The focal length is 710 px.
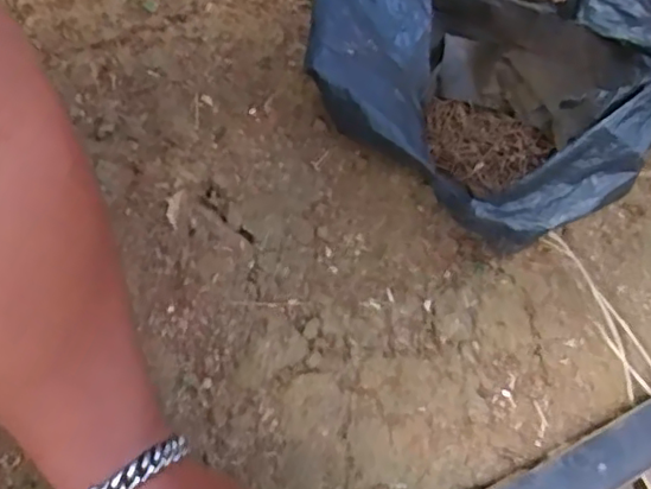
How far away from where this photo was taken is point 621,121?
1.183ft

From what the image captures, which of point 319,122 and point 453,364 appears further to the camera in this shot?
point 319,122

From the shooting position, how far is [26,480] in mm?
429

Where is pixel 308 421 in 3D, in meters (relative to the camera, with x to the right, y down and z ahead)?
(-0.009, 0.106, 0.442)

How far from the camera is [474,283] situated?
48.0 centimetres

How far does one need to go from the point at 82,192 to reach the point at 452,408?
0.885ft

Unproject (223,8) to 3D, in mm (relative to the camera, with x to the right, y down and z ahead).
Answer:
(-81, -187, 559)

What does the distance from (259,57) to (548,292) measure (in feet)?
0.901

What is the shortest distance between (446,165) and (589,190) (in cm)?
13.3

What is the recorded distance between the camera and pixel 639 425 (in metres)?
0.419

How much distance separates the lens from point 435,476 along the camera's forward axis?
0.431 metres

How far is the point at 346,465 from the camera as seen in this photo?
434 millimetres

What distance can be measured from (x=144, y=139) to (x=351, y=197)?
0.157m

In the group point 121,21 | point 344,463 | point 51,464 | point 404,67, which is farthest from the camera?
point 121,21

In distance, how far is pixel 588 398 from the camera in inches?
17.84

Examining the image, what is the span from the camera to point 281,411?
0.448m

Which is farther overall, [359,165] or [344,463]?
[359,165]

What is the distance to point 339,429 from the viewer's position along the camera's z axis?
0.437 metres

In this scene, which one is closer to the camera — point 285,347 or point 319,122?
point 285,347

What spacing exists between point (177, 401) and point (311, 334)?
9.2 cm

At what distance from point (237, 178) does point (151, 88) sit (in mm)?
100

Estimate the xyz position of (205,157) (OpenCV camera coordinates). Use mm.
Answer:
(-86, -63, 515)

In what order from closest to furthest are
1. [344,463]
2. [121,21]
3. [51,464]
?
[51,464] < [344,463] < [121,21]
